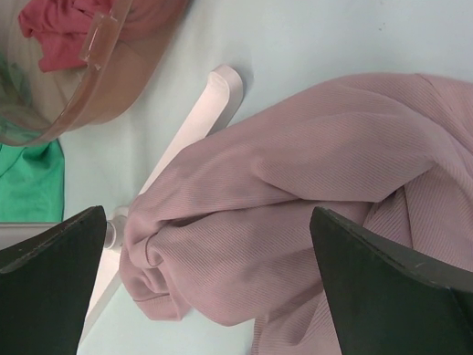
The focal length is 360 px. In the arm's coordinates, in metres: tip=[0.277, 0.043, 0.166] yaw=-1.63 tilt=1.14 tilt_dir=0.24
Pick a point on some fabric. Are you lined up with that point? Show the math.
Fabric: pixel (392, 151)
Spot straight below the gripper: (289, 217)
Offset right in the image ≈ 0.061 m
Offset up in the image ≈ 0.035 m
Image right, in the arm's axes = (cos(yaw), sin(yaw)) = (cos(-1.63), sin(-1.63)) = (-0.059, -0.998)
Image up, in the arm's axes = (-sin(yaw), cos(yaw)) = (0.998, -0.059)
Move = offset right × image right + offset up × image up = 0.061 × (-0.059, -0.998) + 0.035 × (0.998, -0.059) = (0.031, -0.063) m
Target = tip + move = (0.277, 0.043) + (0.031, -0.063) = (0.308, -0.020) m
Length of the move = √(0.031² + (-0.063)²) = 0.070 m
Lined up (within 0.02 m)? 0.070 ≥ 0.02, so no
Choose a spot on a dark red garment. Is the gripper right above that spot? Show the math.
Dark red garment: pixel (57, 17)
Spot straight below the gripper: (289, 217)
Offset right in the image ≈ -0.291 m
Offset up in the image ≈ 0.250 m
Image right, in the arm's axes = (cos(yaw), sin(yaw)) = (cos(-1.63), sin(-1.63)) = (-0.059, -0.998)
Image up, in the arm's axes = (-sin(yaw), cos(yaw)) = (0.998, -0.059)
Move = offset right × image right + offset up × image up = -0.291 × (-0.059, -0.998) + 0.250 × (0.998, -0.059) = (0.267, 0.276) m
Target = tip + move = (0.277, 0.043) + (0.267, 0.276) = (0.544, 0.319) m
Length of the move = √(0.267² + 0.276²) = 0.384 m
Lined up (within 0.02 m)? 0.384 ≥ 0.02, so no
